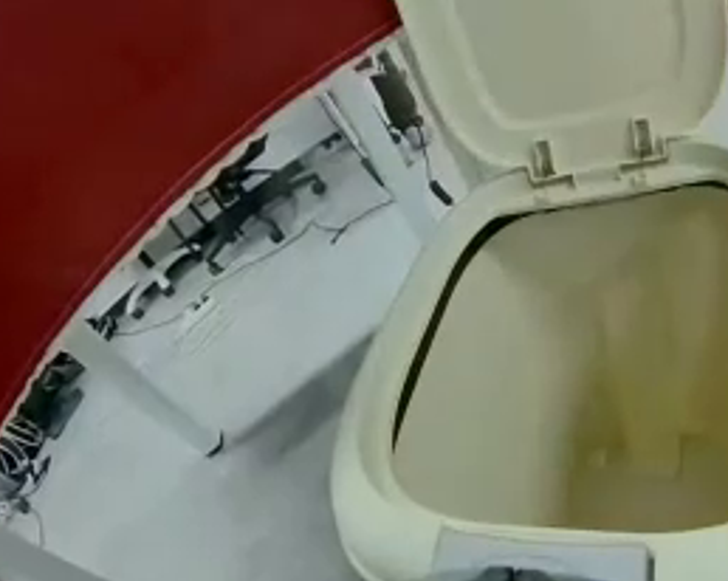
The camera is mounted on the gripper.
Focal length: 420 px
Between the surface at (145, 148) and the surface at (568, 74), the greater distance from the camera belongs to the surface at (145, 148).
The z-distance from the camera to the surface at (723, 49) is 16 cm.
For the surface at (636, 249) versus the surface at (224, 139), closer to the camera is the surface at (636, 249).
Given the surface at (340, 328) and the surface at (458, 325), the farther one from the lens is the surface at (340, 328).
